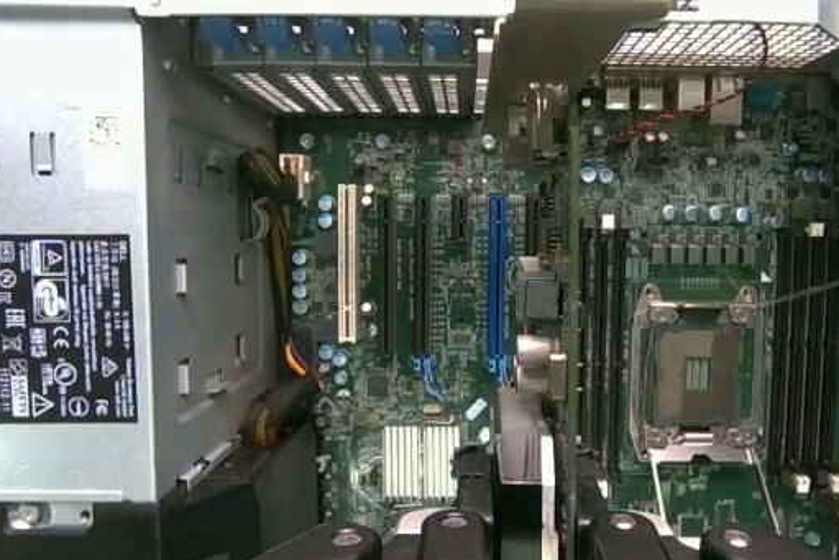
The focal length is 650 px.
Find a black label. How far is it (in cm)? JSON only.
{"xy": [56, 291], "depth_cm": 21.6}
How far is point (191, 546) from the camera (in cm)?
23.5
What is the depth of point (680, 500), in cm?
37.8
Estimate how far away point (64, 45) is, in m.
0.210
